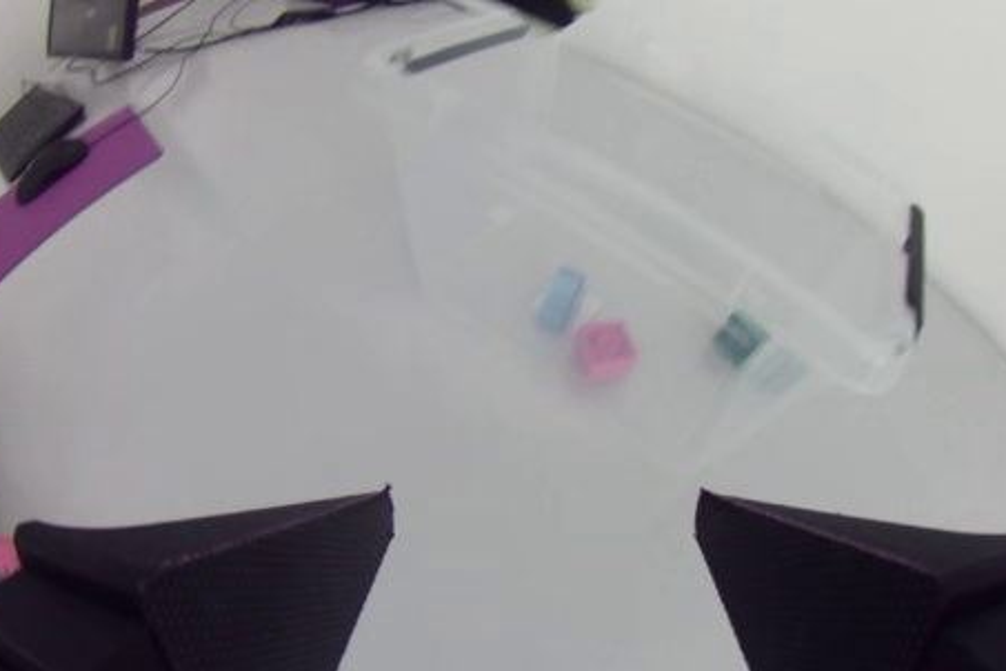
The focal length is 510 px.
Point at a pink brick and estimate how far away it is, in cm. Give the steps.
Position in the image: (602, 336)
Endpoints: (576, 353), (633, 347)
Size in the image = sqrt((633 - 576)**2 + (353 - 347)**2) = 57 px
Physical size ~ 3.9 cm
Depth = focal length * physical size / size in the image = 510 * 3.9 / 57 = 34.9 cm
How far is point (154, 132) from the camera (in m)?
0.436
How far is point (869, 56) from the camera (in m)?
0.404
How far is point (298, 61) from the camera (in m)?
0.551
